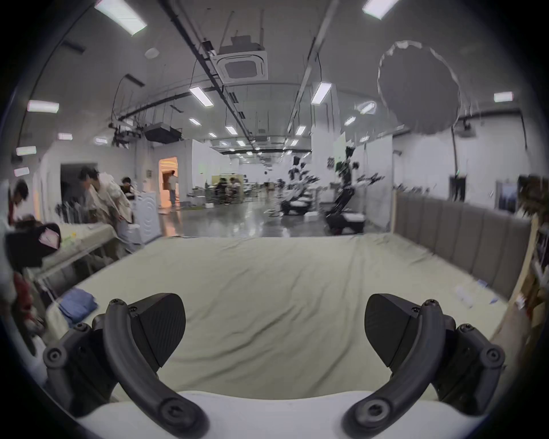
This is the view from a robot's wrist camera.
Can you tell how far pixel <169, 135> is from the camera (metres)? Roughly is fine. Pixel <169, 135> sits about 5.43 m away.
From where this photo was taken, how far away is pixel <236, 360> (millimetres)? 275 mm, roughly.
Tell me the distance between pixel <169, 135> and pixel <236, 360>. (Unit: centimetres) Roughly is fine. Around 784 cm.
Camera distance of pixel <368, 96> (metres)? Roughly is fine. It's roughly 5.21 m from the lens.
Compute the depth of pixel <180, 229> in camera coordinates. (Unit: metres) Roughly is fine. Approximately 3.21 m.
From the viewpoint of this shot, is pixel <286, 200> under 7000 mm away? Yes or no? yes
